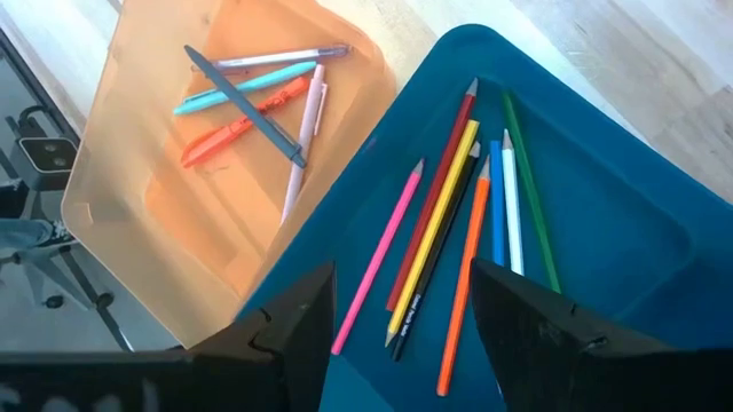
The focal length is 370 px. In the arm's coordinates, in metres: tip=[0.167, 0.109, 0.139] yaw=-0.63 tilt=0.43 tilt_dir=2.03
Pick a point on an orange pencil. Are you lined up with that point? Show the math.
Orange pencil: at (482, 184)
Spot straight below the gripper: (469, 202)
Error right in the image ≈ 0.008 m
Error up in the image ≈ 0.012 m
Image right, in the arm's axes = (cos(yaw), sin(yaw)) = (cos(-0.63), sin(-0.63)) = (0.808, -0.589)
Image up, in the arm's axes = (-sin(yaw), cos(yaw)) = (0.589, 0.808)
Move = error right × image right + error up × image up = 0.008 × (0.808, -0.589) + 0.012 × (0.589, 0.808) = (0.014, 0.005) m
Target = tip + move = (0.167, 0.109) + (0.014, 0.005) = (0.181, 0.114) m
Distance to move = √(0.014² + 0.005²) = 0.015 m
Lined up (within 0.02 m)? 0.015 < 0.02, so yes
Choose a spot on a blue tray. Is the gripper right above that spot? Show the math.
Blue tray: at (639, 224)
Spot straight below the gripper: (469, 202)
Error right in the image ≈ 0.098 m
Error up in the image ≈ -0.009 m
Image right, in the arm's axes = (cos(yaw), sin(yaw)) = (cos(-0.63), sin(-0.63)) = (0.808, -0.589)
Image up, in the arm's axes = (-sin(yaw), cos(yaw)) = (0.589, 0.808)
Move = error right × image right + error up × image up = 0.098 × (0.808, -0.589) + (-0.009) × (0.589, 0.808) = (0.074, -0.065) m
Target = tip + move = (0.167, 0.109) + (0.074, -0.065) = (0.241, 0.044) m
Distance to move = √(0.074² + (-0.065)²) = 0.098 m
Lined up (within 0.02 m)? 0.098 ≥ 0.02, so no
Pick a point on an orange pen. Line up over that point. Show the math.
Orange pen: at (212, 142)
Spot straight below the gripper: (469, 202)
Error right in the image ≈ -0.213 m
Error up in the image ≈ 0.040 m
Image right, in the arm's axes = (cos(yaw), sin(yaw)) = (cos(-0.63), sin(-0.63)) = (0.808, -0.589)
Image up, in the arm's axes = (-sin(yaw), cos(yaw)) = (0.589, 0.808)
Move = error right × image right + error up × image up = -0.213 × (0.808, -0.589) + 0.040 × (0.589, 0.808) = (-0.149, 0.158) m
Target = tip + move = (0.167, 0.109) + (-0.149, 0.158) = (0.018, 0.267) m
Distance to move = √((-0.149)² + 0.158²) = 0.217 m
Lined up before the move (within 0.02 m)? 0.217 ≥ 0.02, so no
